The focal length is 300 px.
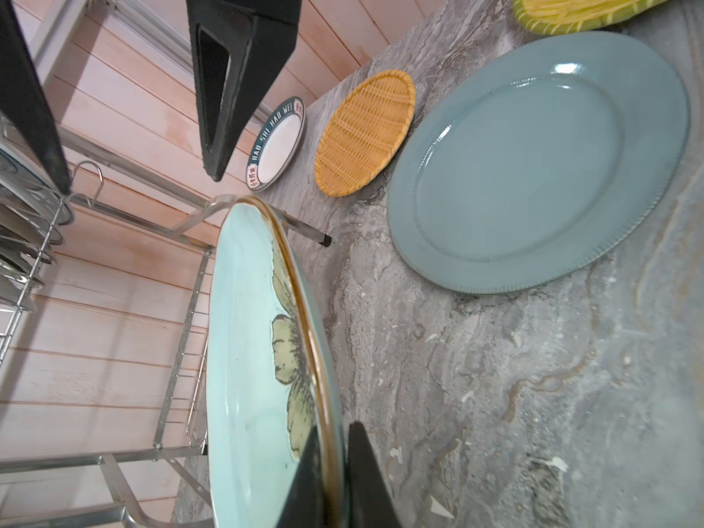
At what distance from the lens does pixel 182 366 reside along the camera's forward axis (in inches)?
21.35

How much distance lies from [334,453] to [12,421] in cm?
59.5

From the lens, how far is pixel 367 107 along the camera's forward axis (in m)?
0.450

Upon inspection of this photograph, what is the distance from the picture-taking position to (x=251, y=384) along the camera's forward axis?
0.556ft

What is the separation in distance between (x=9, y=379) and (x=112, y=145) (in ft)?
1.241

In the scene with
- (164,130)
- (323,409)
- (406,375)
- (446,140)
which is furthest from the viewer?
(164,130)

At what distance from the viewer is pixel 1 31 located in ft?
0.216

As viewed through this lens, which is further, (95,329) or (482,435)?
(95,329)

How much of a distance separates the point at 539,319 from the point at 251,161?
0.630 metres

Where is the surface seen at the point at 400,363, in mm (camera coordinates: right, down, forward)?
(46, 91, 290)

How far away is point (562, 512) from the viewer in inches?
7.39

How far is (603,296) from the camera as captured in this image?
0.683 ft

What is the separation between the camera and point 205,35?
12.0cm

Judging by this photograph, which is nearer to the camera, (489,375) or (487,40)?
(489,375)

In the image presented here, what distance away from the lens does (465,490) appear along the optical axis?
223 millimetres

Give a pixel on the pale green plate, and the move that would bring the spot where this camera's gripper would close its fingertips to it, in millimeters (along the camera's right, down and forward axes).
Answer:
(252, 342), offset (-56, -8, 81)

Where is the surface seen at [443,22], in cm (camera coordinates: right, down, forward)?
(12.3, -30.7, 41.6)

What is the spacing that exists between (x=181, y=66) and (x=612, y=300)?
778mm

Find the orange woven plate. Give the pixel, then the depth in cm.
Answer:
(364,133), 44.0 cm
